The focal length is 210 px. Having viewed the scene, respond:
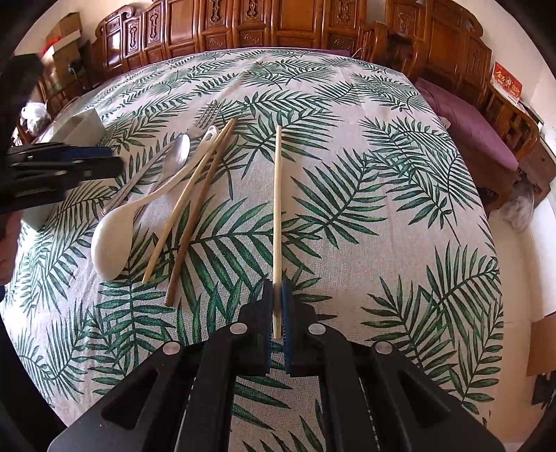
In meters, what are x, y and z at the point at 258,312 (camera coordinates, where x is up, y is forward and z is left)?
(-0.035, 0.092, 0.008)

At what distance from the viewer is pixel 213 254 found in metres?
0.142

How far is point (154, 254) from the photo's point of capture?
13.8 cm

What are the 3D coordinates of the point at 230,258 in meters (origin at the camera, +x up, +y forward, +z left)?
(-0.016, 0.141, 0.031)

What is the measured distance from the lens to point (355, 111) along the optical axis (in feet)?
0.771

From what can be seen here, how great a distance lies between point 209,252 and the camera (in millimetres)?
143

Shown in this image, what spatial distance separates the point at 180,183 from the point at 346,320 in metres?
0.172

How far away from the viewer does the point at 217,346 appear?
0.067 metres

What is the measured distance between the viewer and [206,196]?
0.547 feet

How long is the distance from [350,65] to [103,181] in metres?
0.526

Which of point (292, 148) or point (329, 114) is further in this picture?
point (329, 114)

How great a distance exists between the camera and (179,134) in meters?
0.214

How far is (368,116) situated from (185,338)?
30.5 centimetres

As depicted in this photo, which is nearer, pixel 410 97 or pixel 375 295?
pixel 375 295

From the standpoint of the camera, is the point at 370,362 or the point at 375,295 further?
the point at 375,295

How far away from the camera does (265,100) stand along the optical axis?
0.246 meters

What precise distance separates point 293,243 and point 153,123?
263 mm
